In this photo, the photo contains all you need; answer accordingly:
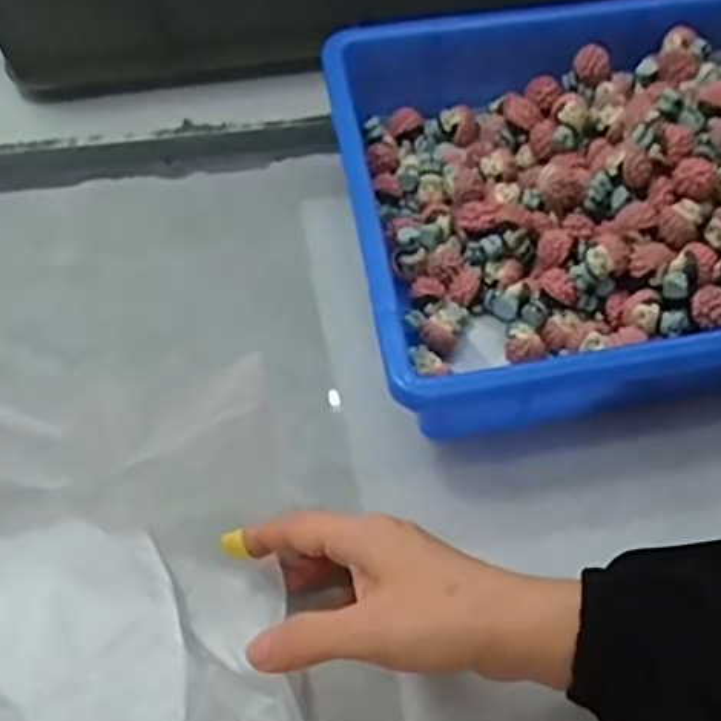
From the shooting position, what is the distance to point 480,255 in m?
0.468

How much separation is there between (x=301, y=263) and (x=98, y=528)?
0.641ft

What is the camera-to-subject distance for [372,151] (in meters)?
0.516

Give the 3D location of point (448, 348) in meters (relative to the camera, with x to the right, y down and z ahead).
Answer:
(0.047, -0.004, 0.450)

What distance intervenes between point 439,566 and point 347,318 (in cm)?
19.4

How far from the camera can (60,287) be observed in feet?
1.667

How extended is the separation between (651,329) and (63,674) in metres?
0.299

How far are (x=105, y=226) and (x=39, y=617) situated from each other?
250 mm

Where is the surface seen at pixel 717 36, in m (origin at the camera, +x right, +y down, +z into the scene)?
(0.213, -0.187, 0.532)

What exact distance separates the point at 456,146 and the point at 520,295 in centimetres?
12.6

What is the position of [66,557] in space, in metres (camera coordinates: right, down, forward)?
(-0.125, 0.086, 0.376)

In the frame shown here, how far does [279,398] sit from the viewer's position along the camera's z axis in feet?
1.488

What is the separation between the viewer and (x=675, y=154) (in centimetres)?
42.8

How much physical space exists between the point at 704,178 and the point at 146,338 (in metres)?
0.297

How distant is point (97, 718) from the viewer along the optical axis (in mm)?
328

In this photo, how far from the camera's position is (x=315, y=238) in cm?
51.5

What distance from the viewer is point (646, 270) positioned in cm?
41.5

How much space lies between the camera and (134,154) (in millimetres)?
572
